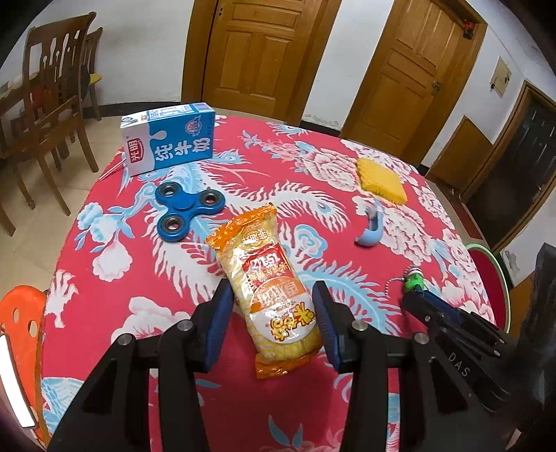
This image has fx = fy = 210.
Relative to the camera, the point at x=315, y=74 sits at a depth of 123 cm.
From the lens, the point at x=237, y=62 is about 134 cm away.
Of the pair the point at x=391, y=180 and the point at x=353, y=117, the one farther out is the point at x=353, y=117.
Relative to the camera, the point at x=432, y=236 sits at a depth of 26 cm.
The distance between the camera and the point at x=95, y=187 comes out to 18 cm.
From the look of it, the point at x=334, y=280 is 18 cm from the camera.
